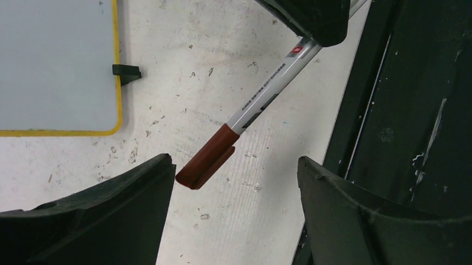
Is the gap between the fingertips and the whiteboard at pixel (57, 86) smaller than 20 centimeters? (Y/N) N
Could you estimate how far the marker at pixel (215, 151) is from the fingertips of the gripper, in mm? roughly 21 millimeters
